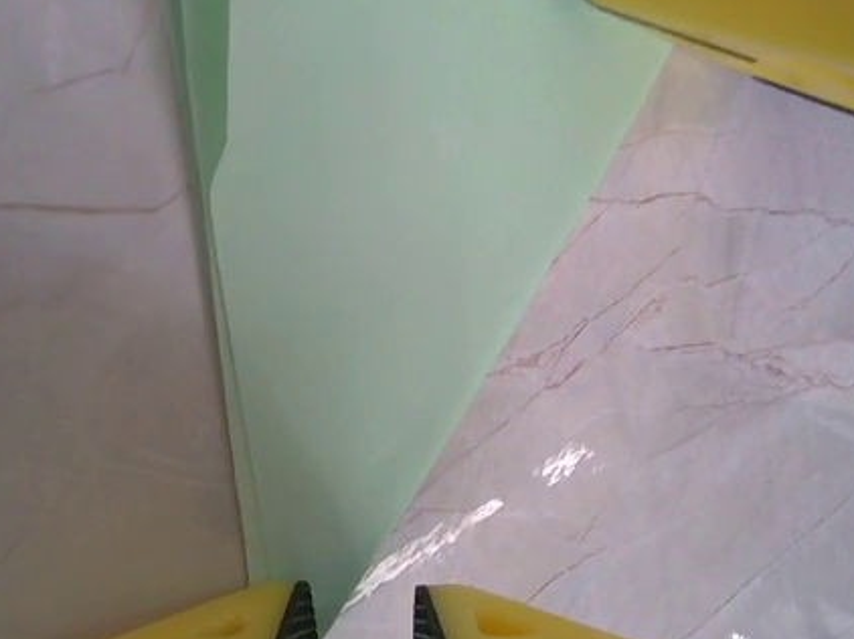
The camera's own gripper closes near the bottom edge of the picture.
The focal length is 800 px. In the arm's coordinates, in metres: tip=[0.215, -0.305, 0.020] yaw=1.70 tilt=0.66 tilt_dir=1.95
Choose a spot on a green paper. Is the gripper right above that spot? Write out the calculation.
Green paper: at (411, 94)
Going straight down, the gripper lands at: (334, 603)
Offset right in the picture ~ 0.010 m
Offset up in the picture ~ 0.059 m
Picture right, in the arm's axes = (cos(yaw), sin(yaw)) = (cos(1.70), sin(1.70)) = (-0.129, 0.992)
Picture up, in the arm's axes = (-sin(yaw), cos(yaw)) = (-0.992, -0.129)
Move = offset right * picture right + offset up * picture up = 0.010 * (-0.129, 0.992) + 0.059 * (-0.992, -0.129) = (-0.060, 0.002) m
Target = tip + move = (0.215, -0.305) + (-0.060, 0.002) = (0.155, -0.303) m
Length of the move = sqrt((-0.060)**2 + 0.002**2) = 0.060 m
Lined up (within 0.02 m)? 0.060 >= 0.02, so no
